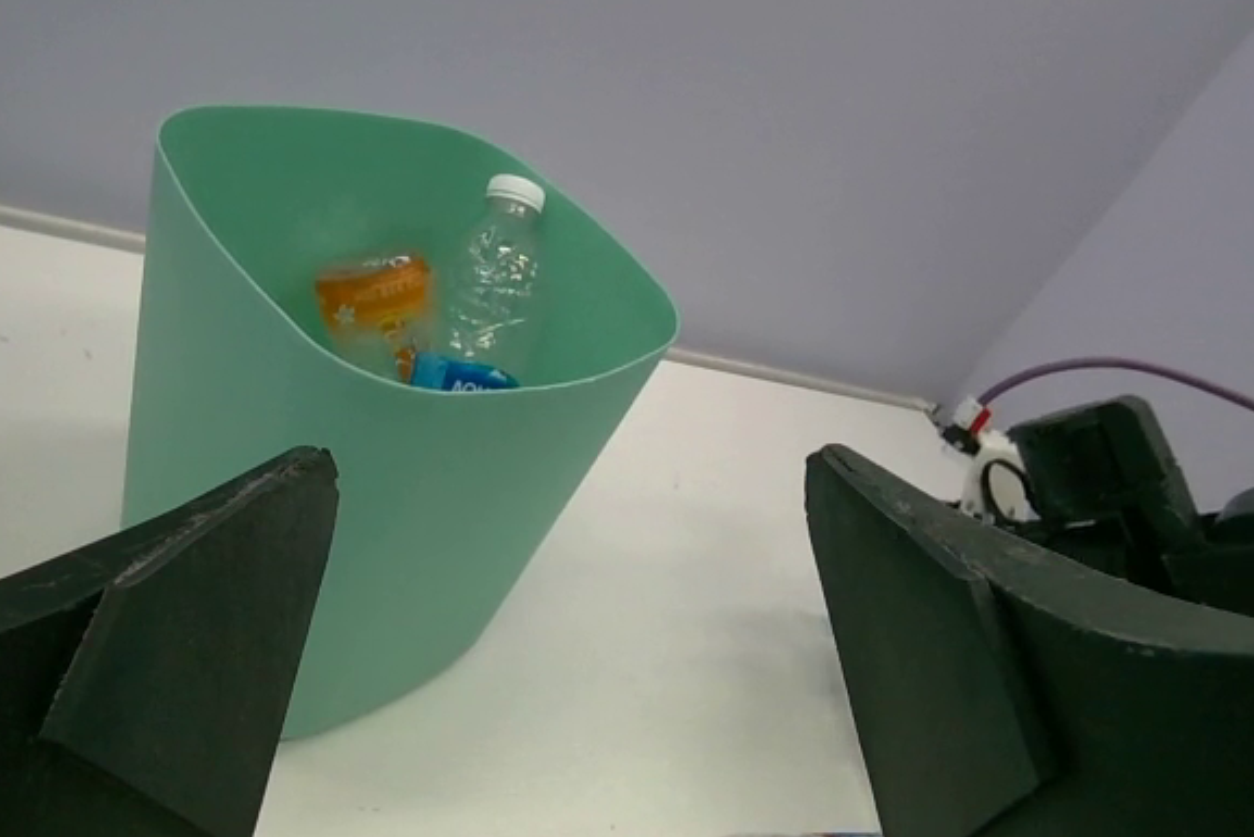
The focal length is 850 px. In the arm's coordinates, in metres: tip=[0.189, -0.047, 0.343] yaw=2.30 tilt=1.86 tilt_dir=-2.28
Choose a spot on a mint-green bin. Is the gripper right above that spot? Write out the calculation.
Mint-green bin: at (459, 481)
Spot straight below the gripper: below the picture
Error right in the picture ≈ 0.003 m
Error up in the picture ≈ 0.137 m
Picture right, in the arm's axes = (cos(yaw), sin(yaw)) = (cos(2.30), sin(2.30)) = (-0.666, 0.746)
Picture up, in the arm's axes = (-sin(yaw), cos(yaw)) = (-0.746, -0.666)
Move = error right · picture right + error up · picture up = 0.003 · (-0.666, 0.746) + 0.137 · (-0.746, -0.666) = (-0.104, -0.089) m
Target = tip + move = (0.189, -0.047) + (-0.104, -0.089) = (0.085, -0.136) m
Distance to move = √((-0.104)² + (-0.089)²) = 0.137 m
Lined up (within 0.02 m)? 0.137 ≥ 0.02, so no
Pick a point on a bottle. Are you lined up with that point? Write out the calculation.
Bottle: at (490, 307)
Spot straight below the gripper: below the picture
Error right in the picture ≈ 0.000 m
Error up in the picture ≈ 0.281 m
Picture right, in the arm's axes = (cos(yaw), sin(yaw)) = (cos(2.30), sin(2.30)) = (-0.666, 0.746)
Picture up, in the arm's axes = (-sin(yaw), cos(yaw)) = (-0.746, -0.666)
Move = error right · picture right + error up · picture up = 0.000 · (-0.666, 0.746) + 0.281 · (-0.746, -0.666) = (-0.210, -0.187) m
Target = tip + move = (0.189, -0.047) + (-0.210, -0.187) = (-0.021, -0.234) m
Distance to move = √((-0.210)² + (-0.187)²) = 0.281 m
Lined up (within 0.02 m)? 0.281 ≥ 0.02, so no
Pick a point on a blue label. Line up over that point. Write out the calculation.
Blue label: at (455, 372)
Spot straight below the gripper: below the picture
Error right in the picture ≈ -0.006 m
Error up in the picture ≈ 0.243 m
Picture right, in the arm's axes = (cos(yaw), sin(yaw)) = (cos(2.30), sin(2.30)) = (-0.666, 0.746)
Picture up, in the arm's axes = (-sin(yaw), cos(yaw)) = (-0.746, -0.666)
Move = error right · picture right + error up · picture up = -0.006 · (-0.666, 0.746) + 0.243 · (-0.746, -0.666) = (-0.177, -0.166) m
Target = tip + move = (0.189, -0.047) + (-0.177, -0.166) = (0.012, -0.213) m
Distance to move = √((-0.177)² + (-0.166)²) = 0.243 m
Lined up before moving (within 0.02 m)? 0.243 ≥ 0.02, so no
